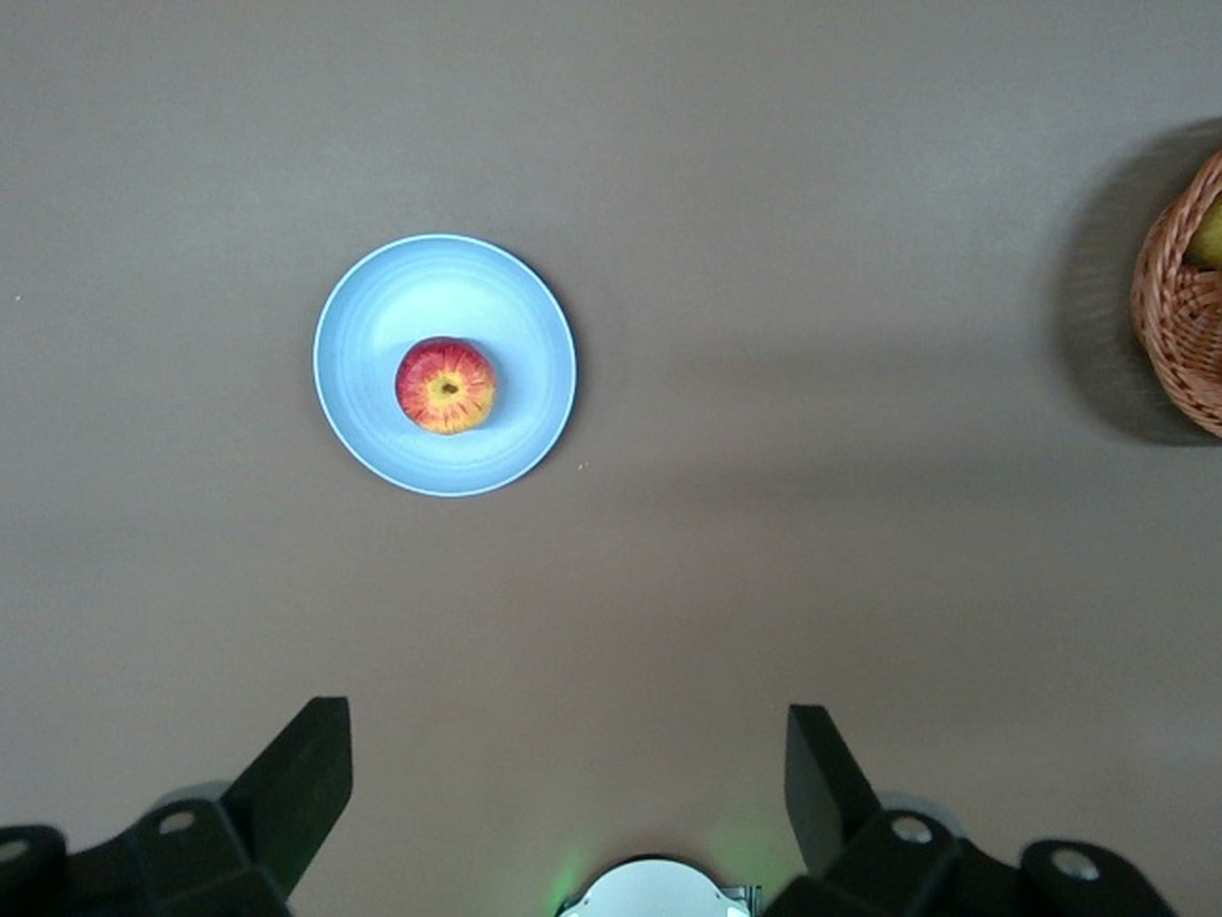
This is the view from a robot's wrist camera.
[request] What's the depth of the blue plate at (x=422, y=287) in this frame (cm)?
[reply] About 56.5 cm.
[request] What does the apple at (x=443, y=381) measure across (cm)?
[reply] About 7.0 cm.
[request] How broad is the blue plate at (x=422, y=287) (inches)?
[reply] About 7.8 in.
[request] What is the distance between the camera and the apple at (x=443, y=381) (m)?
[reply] About 0.526 m.
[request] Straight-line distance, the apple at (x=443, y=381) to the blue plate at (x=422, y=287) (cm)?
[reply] About 8.9 cm.
